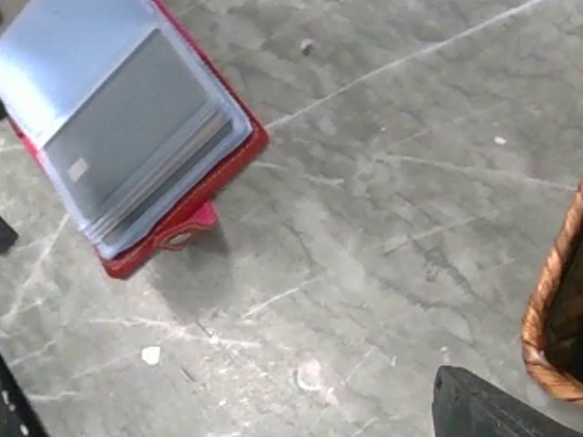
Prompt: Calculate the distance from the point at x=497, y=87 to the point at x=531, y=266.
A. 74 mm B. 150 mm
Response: A.

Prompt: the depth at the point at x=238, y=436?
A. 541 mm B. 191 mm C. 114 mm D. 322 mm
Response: D.

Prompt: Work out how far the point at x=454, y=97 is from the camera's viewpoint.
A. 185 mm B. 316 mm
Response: B.

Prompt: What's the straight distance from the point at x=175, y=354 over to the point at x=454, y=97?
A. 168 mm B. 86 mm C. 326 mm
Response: A.

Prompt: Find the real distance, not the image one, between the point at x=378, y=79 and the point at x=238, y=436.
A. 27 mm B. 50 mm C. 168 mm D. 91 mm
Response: C.

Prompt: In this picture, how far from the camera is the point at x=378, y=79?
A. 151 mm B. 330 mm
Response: B.

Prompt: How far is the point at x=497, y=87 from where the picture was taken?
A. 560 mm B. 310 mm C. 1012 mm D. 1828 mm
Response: B.

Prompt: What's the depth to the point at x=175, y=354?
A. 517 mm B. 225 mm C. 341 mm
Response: C.

